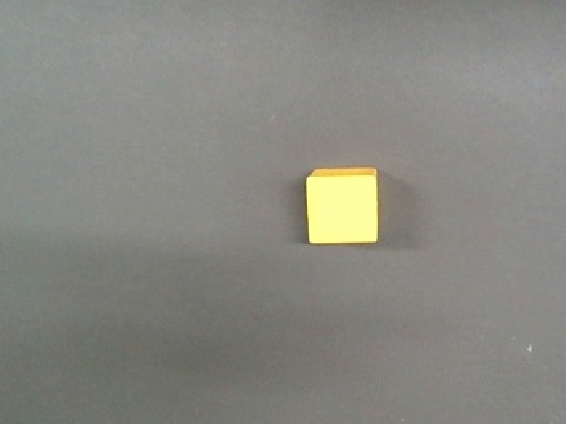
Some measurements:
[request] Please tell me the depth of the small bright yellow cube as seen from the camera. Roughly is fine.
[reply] 44 cm.
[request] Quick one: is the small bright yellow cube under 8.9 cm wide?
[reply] Yes.
